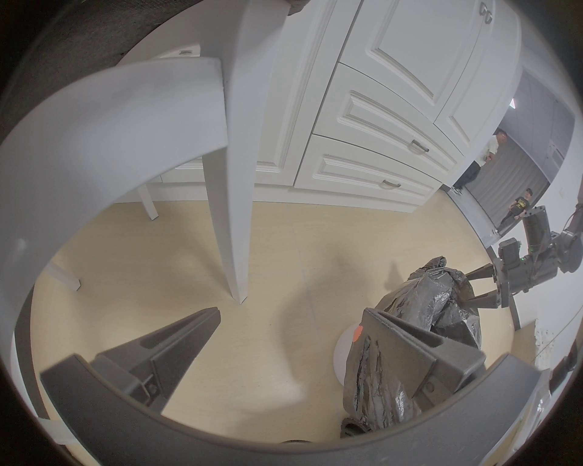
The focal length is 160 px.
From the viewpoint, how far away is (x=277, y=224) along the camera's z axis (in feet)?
1.650

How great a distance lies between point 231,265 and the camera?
17.1 centimetres

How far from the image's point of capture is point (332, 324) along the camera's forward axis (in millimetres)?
357

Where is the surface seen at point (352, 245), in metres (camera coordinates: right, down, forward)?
(0.212, 0.041, 0.531)

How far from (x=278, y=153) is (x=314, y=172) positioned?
131mm

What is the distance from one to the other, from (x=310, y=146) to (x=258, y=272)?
14.22 inches

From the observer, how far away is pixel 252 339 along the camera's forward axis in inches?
11.62

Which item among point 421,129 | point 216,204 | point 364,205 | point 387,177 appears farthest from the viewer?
point 364,205

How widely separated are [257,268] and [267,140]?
0.329 meters

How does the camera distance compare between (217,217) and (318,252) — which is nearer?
(217,217)

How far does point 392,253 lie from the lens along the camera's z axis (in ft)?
1.847

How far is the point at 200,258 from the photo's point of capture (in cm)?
37.2

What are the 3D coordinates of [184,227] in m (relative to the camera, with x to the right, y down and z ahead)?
(-0.315, -0.020, 0.408)

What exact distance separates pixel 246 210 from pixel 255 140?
0.177ft

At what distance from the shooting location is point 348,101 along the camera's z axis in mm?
294

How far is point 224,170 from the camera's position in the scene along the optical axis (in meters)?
0.078

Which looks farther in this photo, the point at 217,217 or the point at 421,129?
the point at 421,129

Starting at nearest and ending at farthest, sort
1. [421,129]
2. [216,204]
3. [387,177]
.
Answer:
[216,204] < [421,129] < [387,177]

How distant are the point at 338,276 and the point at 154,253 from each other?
525mm

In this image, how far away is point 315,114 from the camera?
0.316 metres

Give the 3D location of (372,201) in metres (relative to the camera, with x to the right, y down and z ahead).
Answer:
(0.363, -0.145, 0.650)

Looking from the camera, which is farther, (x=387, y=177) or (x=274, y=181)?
(x=387, y=177)

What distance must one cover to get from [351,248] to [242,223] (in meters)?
0.469
